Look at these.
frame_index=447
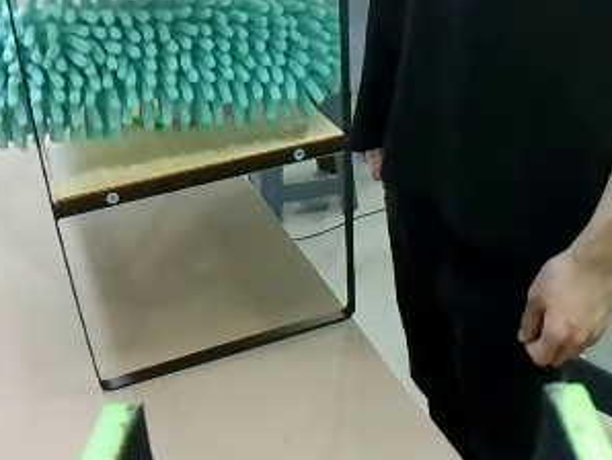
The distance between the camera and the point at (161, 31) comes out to 44cm.
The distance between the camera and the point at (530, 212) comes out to 64cm.
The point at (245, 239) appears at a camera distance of 70cm.
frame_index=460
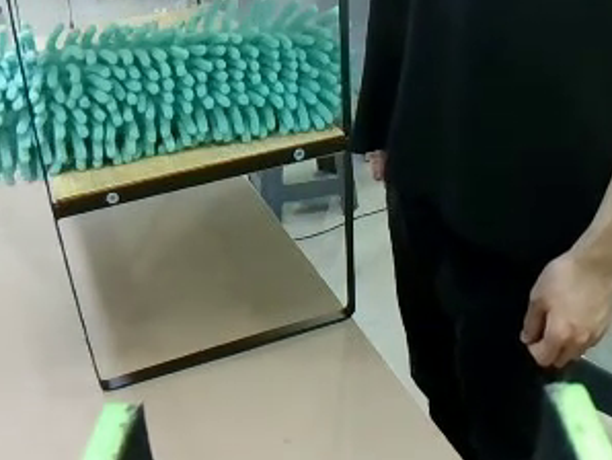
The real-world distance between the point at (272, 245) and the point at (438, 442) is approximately 28cm.
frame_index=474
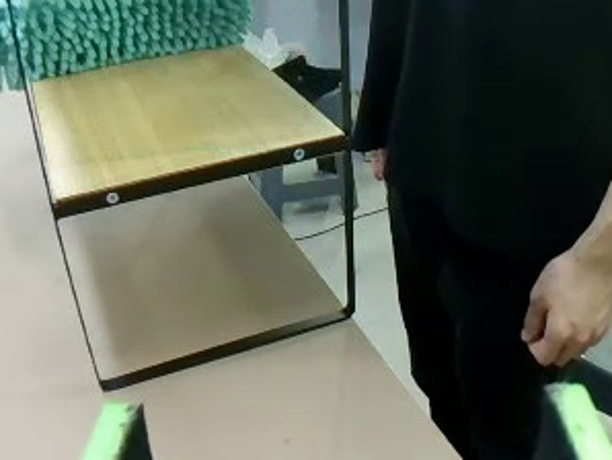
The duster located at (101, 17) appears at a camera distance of 65cm.
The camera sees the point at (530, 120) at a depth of 61cm.
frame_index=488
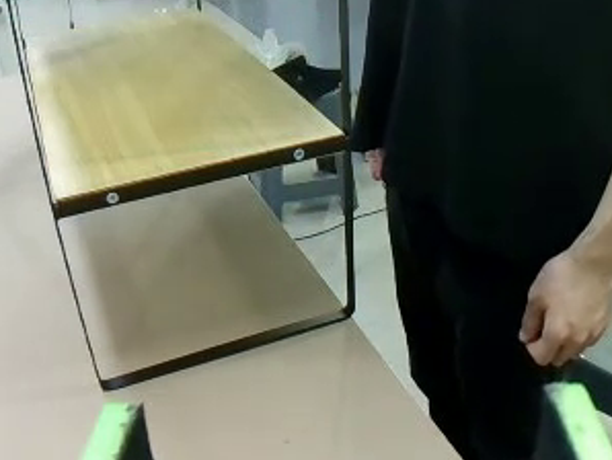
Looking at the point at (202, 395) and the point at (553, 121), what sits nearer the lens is the point at (202, 395).
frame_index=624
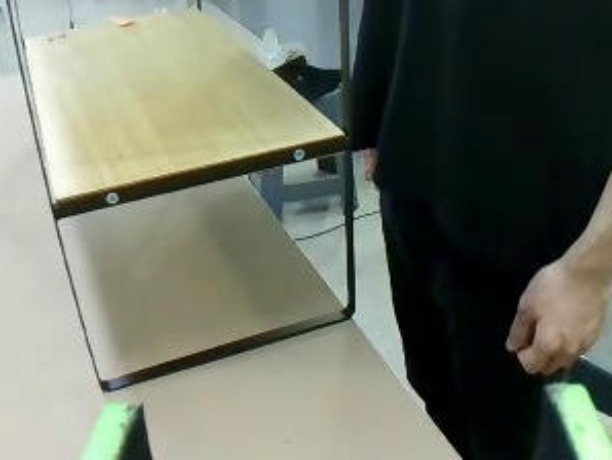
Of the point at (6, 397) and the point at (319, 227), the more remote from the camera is the point at (319, 227).
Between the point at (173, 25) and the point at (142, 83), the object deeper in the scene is the point at (173, 25).
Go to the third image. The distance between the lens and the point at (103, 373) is 55cm.
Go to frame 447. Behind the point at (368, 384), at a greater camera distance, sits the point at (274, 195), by 189cm.
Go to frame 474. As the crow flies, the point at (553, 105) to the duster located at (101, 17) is 42cm.
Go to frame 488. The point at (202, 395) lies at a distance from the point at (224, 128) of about 19cm.
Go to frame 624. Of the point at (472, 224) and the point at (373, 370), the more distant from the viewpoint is the point at (472, 224).
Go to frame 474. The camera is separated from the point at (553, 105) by 60cm.
